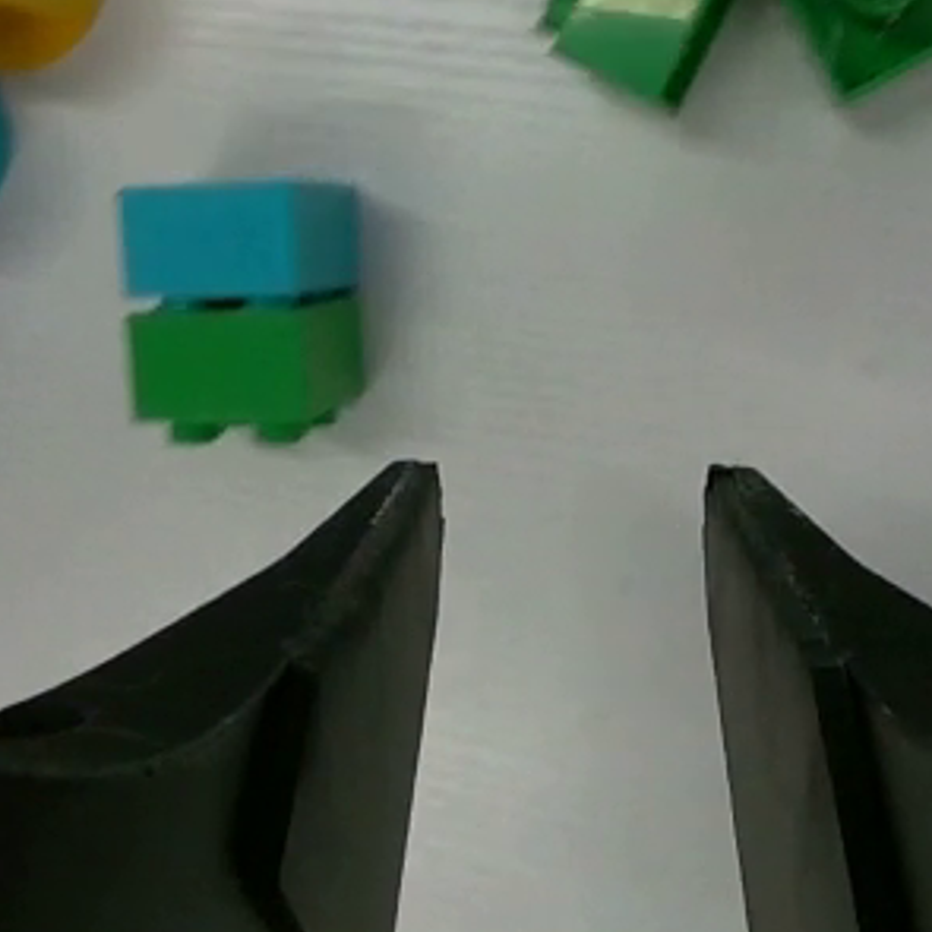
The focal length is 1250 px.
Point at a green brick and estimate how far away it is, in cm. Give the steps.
Position in the image: (273, 371)
Edge pixels: (129, 379), (363, 366)
Apparent size = √((363 − 129)² + (379 − 366)²) = 234 px
Actual size ≈ 4.1 cm
Depth = focal length × actual size / apparent size = 1250 × 4.1 / 234 = 21.9 cm
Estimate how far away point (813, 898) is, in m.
0.079
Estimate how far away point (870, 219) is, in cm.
21.9
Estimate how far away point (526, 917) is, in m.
0.240
